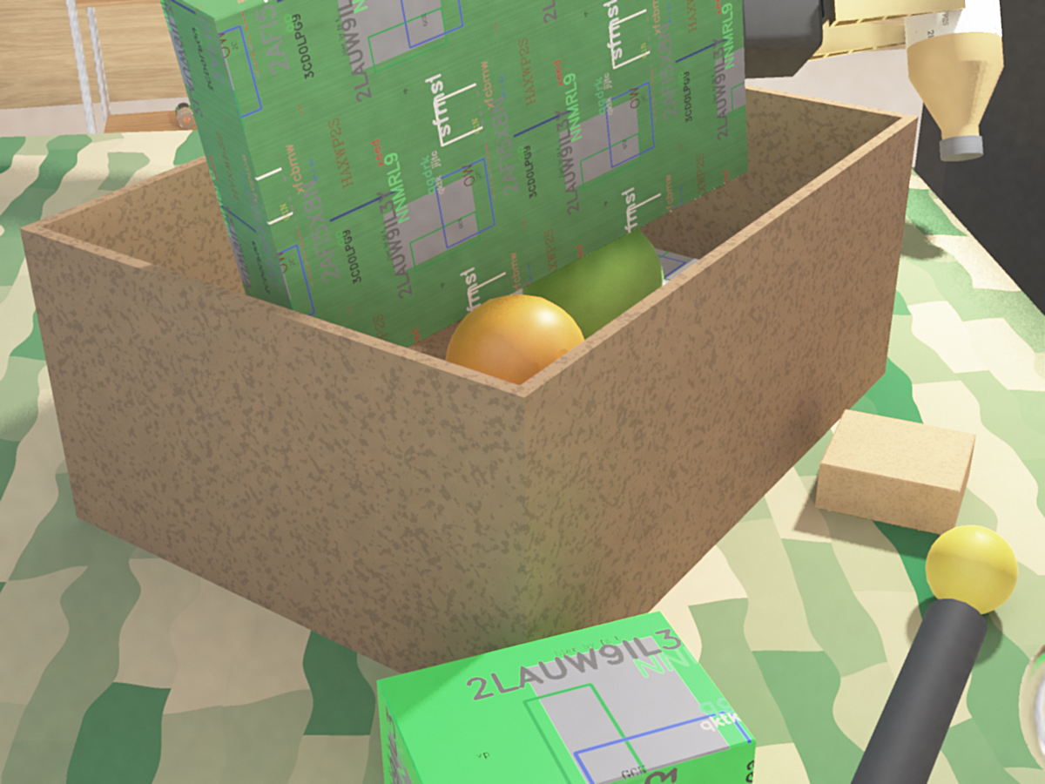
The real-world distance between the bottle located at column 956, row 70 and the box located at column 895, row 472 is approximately 40.4cm.
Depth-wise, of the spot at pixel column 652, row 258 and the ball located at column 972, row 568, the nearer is the ball located at column 972, row 568.
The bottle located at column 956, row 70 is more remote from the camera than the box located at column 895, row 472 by 27.3cm.
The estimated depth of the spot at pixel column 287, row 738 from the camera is 62.4cm.
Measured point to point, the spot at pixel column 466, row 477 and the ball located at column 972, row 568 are 25.6cm apart.
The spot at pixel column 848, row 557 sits 73.7cm from the camera.
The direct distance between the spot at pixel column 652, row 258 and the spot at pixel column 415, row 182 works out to 17.6cm.
